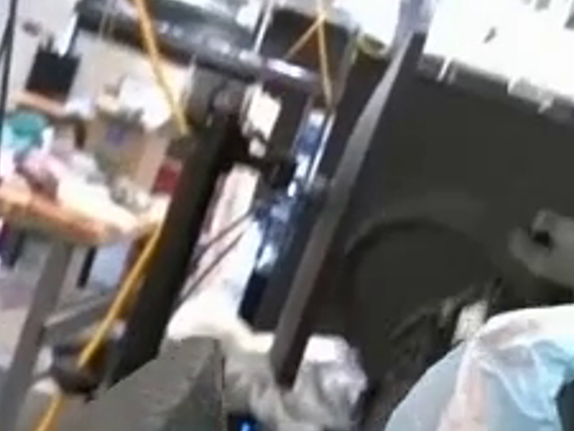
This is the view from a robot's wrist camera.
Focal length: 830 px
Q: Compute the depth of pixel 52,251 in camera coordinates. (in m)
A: 2.6 m.
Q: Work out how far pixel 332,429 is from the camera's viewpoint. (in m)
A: It's about 1.1 m away.
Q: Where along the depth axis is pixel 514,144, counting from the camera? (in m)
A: About 2.6 m from the camera.
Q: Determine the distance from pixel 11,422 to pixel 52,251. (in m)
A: approx 0.6 m
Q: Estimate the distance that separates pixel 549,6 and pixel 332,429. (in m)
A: roughly 3.7 m
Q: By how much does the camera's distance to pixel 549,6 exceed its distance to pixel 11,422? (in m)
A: By about 1.6 m.
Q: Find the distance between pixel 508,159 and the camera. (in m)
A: Looks like 2.6 m.
